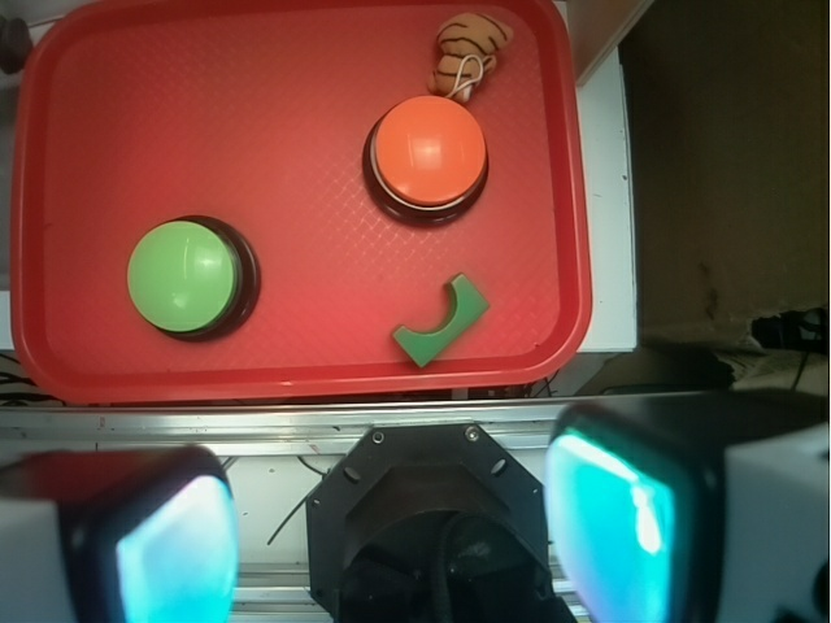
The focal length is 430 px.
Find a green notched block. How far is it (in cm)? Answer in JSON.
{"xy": [449, 334], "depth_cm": 28.3}
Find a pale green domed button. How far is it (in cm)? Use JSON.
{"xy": [186, 275], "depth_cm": 26.9}
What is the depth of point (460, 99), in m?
0.287
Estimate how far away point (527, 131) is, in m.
0.307
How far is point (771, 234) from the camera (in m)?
0.247
